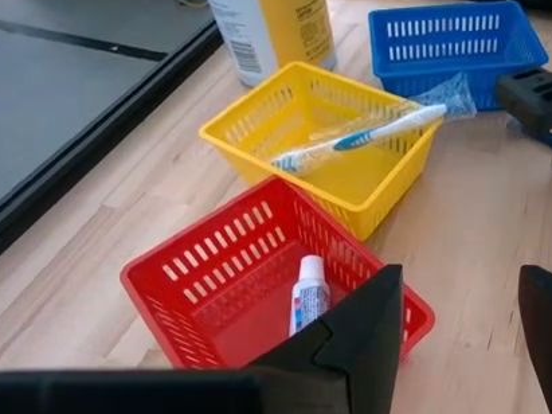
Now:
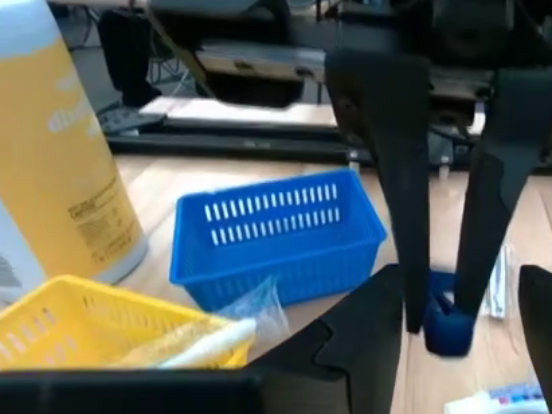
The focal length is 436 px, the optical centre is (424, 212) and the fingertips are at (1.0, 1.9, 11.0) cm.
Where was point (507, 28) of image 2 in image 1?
out of view
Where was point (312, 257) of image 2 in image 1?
[481, 69]
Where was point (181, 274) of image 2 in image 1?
[381, 70]
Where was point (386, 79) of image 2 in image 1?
out of view
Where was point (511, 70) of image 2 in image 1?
out of view
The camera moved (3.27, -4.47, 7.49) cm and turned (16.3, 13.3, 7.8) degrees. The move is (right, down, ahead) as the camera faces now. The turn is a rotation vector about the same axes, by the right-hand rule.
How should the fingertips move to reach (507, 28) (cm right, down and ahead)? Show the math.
Same point in image 1: out of view, so can't triangulate
Depth by eye ≈ 12.7 cm
Right of the camera = (x - centre x) * depth / focal length = (507 - 424) * 12.7 / 436 = 2.4 cm
Down from the camera = (y - centre y) * depth / focal length = (28 - 212) * 12.7 / 436 = -5.4 cm
From the fingertips = (right, down, depth) - fingertips = (2.4, -5.4, 12.7) - (1.0, 1.9, 11.0) = (1.4, -7.3, 1.7) cm
Would the fingertips close on that exact spot? no
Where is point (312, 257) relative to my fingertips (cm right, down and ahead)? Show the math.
Same point in image 1: (481, 69)
Lens distortion: small
With the camera's turn undone = (481, 69) rotated by (-16.3, -13.3, -7.8) degrees = (368, 199)
Parallax in y = 199 - 257 = -58 px
Pixels from centre = 199 - 212 = -13 px
Depth = (focal length * move down - pixels from centre * move ahead) / parallax = (436 * (-4.47) - (-13) * 7.49) / (-58) = (-1948.92 - (-97.37)) / (-58) = -1851.55 / (-58) = 31.9 cm
Right of the camera = (x - centre x) * depth / focal length = (312 - 424) * 31.9 / 436 = -8.2 cm
Down from the camera = (y - centre y) * depth / focal length = (257 - 212) * 31.9 / 436 = 3.3 cm
From the fingertips = (right, down, depth) - fingertips = (-8.2, 3.3, 31.9) - (1.0, 1.9, 11.0) = (-9.2, 1.4, 20.9) cm
Would the fingertips close on that exact spot? no
